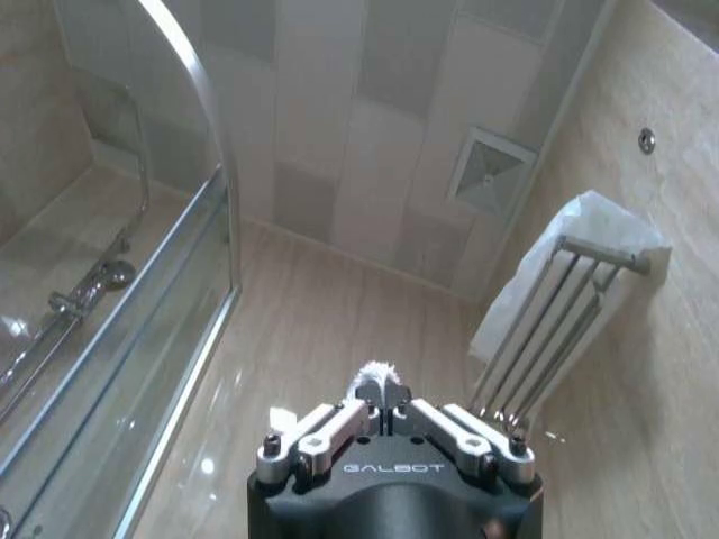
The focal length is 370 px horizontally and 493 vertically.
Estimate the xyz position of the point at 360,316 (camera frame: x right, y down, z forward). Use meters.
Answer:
(-0.010, 0.133, 1.601)

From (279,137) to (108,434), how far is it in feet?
3.369

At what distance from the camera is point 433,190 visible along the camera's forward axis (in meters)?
1.544

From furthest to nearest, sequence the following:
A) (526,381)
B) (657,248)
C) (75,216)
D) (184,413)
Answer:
1. (75,216)
2. (184,413)
3. (526,381)
4. (657,248)

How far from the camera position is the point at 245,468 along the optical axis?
115.7 centimetres

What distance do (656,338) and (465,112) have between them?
86.6 cm

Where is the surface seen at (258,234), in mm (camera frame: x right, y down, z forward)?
(-492, -148, 1739)

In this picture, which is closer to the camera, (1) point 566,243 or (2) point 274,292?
(1) point 566,243

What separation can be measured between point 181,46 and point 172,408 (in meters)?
0.829

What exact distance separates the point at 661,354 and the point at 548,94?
0.833m

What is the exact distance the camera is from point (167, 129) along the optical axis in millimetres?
1575

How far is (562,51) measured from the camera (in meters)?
1.217

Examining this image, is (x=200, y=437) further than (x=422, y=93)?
No

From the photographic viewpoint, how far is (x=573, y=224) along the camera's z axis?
74.8 centimetres

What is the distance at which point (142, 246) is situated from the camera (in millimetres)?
1530

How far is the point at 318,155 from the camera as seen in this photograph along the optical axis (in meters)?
1.555

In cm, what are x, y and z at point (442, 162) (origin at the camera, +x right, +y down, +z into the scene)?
(32.2, -34.4, 147.7)

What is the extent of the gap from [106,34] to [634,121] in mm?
1803

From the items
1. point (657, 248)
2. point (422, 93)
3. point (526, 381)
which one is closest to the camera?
point (657, 248)

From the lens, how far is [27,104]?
4.567ft

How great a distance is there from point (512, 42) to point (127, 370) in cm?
136.6

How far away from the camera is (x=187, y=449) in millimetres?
1149

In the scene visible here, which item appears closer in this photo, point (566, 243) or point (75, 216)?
point (566, 243)
